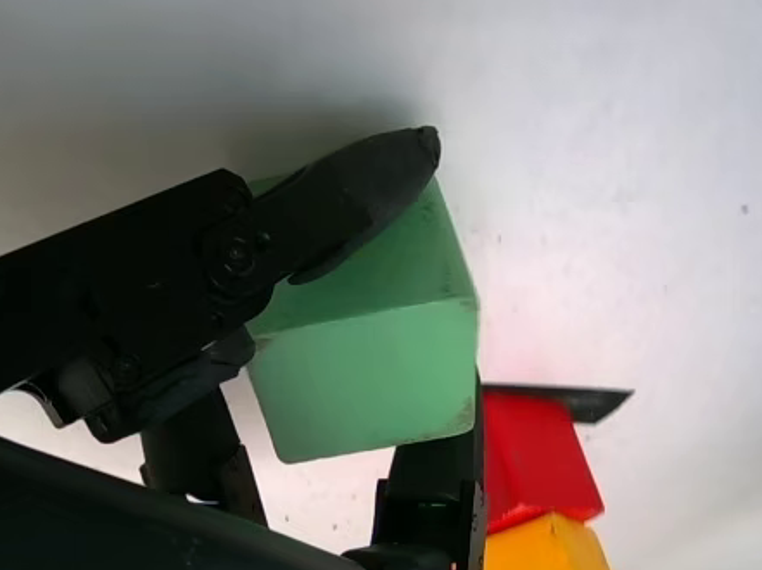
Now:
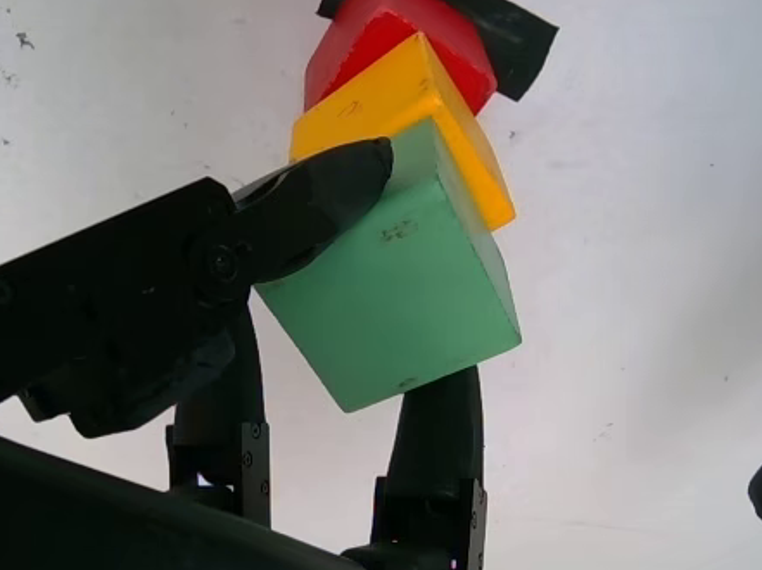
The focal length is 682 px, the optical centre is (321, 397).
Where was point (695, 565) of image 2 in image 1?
out of view
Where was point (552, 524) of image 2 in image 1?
out of view
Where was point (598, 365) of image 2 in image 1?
[660, 510]
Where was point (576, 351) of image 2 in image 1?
[642, 508]
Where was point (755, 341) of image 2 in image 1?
out of view
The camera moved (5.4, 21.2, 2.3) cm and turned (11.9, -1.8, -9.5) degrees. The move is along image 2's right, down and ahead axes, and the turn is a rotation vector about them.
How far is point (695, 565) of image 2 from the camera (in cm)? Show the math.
In image 1: out of view, so can't triangulate
Estimated depth ≈ 53.2 cm
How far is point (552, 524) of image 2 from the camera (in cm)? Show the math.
In image 1: out of view, so can't triangulate
Estimated depth ≈ 49.3 cm
